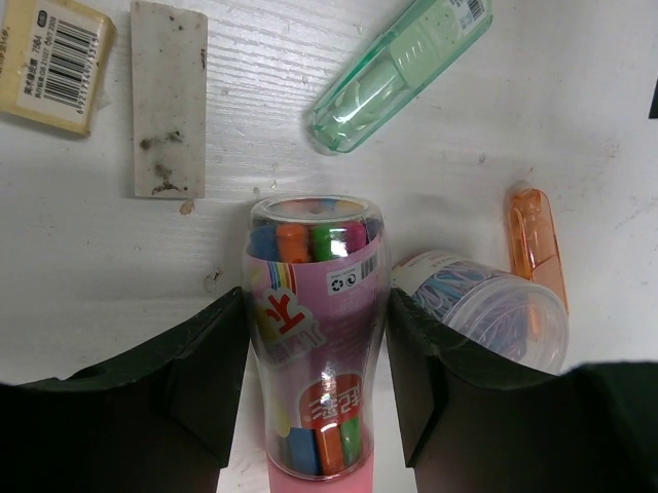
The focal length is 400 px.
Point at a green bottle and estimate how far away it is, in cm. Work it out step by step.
Pixel: (433, 31)
Opposite edges: (376, 40), (422, 89)
Size in the image = sqrt((422 - 376)^2 + (89 - 40)^2) = 67 px
Actual size ≈ 2.4 cm
Depth = focal length * actual size / size in the image = 400 * 2.4 / 67 = 14.3 cm
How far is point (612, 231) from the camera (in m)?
0.236
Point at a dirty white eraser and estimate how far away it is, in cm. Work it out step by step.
Pixel: (170, 36)
Opposite edges: (133, 99), (206, 99)
Size in the image = 206 - 133 = 73 px
Actual size ≈ 2.0 cm
Depth = focal length * actual size / size in the image = 400 * 2.0 / 73 = 11.0 cm
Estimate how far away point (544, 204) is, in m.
0.192
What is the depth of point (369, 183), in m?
0.163
